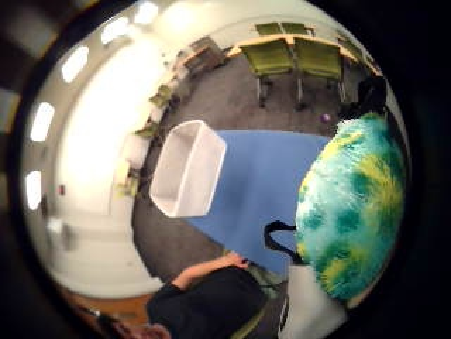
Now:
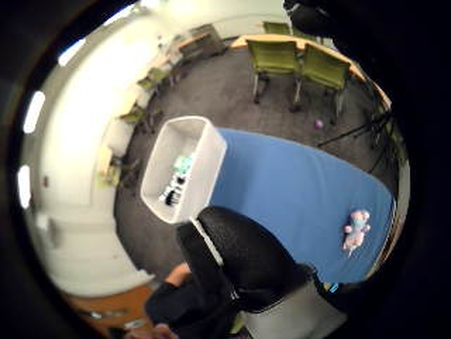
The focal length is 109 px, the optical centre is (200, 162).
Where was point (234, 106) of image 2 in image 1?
[242, 112]
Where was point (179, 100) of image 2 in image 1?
[191, 113]
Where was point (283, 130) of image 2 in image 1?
[291, 129]
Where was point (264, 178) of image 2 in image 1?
[265, 172]
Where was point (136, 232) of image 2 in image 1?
[152, 242]
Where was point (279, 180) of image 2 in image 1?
[281, 172]
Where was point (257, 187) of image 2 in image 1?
[258, 181]
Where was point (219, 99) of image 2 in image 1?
[226, 107]
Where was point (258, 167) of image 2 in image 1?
[258, 162]
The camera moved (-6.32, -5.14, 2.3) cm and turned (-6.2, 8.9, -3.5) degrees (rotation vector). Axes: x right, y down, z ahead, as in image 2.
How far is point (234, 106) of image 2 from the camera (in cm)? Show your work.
Match in image 1: (242, 112)
Lens distortion: too large to triangulate
Estimated depth ≈ 146.4 cm
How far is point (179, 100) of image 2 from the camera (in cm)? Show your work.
Match in image 1: (191, 113)
Lens distortion: too large to triangulate
Estimated depth ≈ 220.6 cm
